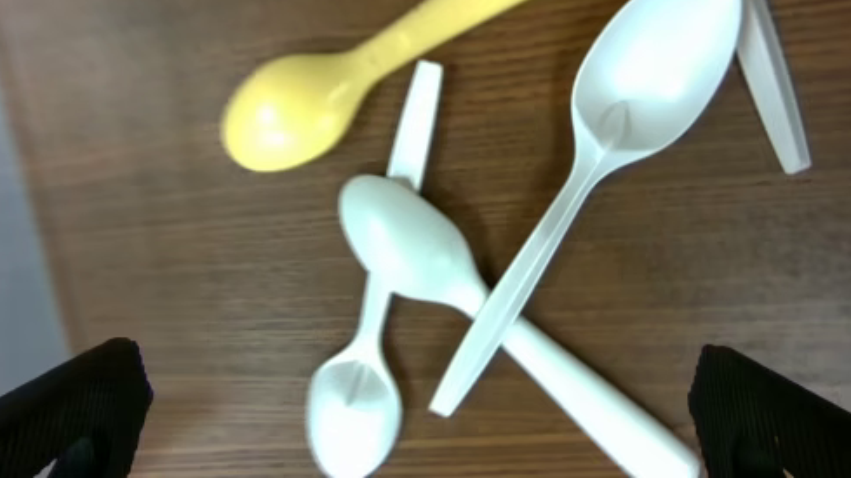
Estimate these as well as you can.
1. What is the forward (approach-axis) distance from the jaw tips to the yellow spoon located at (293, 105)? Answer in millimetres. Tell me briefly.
Estimated 98mm.
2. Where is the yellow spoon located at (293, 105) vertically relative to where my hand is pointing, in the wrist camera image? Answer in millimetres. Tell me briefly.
Jog 14mm up.
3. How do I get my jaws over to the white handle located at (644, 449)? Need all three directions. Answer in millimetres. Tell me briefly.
About 78mm right, 99mm down and 64mm forward.
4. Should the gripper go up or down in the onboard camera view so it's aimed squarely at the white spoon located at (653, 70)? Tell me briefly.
Needs to go up.
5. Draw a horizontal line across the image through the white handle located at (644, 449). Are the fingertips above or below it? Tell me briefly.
The fingertips appear above the white handle located at (644, 449) in the image.
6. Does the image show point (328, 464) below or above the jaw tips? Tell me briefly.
In the image, point (328, 464) is below the jaw tips.
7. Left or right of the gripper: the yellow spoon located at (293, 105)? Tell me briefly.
Left.
